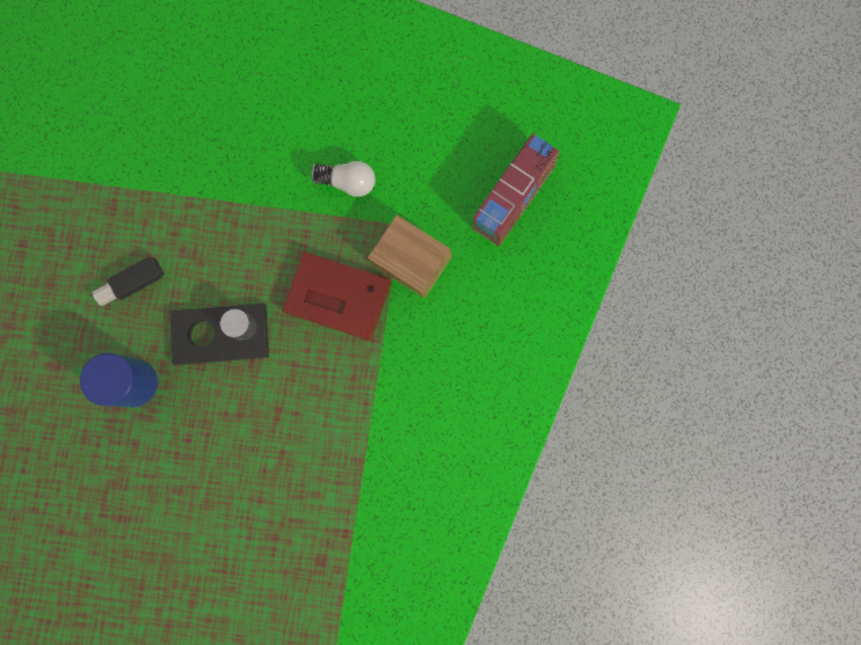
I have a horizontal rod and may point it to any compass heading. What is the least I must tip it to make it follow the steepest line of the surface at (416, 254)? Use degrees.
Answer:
Around 0°.
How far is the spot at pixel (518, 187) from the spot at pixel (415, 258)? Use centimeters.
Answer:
Around 10 cm.
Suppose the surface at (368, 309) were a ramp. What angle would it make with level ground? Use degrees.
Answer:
Around 0°.
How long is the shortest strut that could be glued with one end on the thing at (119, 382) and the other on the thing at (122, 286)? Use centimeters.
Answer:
Around 5 cm.
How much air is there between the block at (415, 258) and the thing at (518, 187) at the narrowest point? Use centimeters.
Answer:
Around 3 cm.
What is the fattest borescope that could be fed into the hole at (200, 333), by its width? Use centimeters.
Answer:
Around 2 cm.
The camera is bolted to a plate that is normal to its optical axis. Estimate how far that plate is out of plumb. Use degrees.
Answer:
Around 82°.
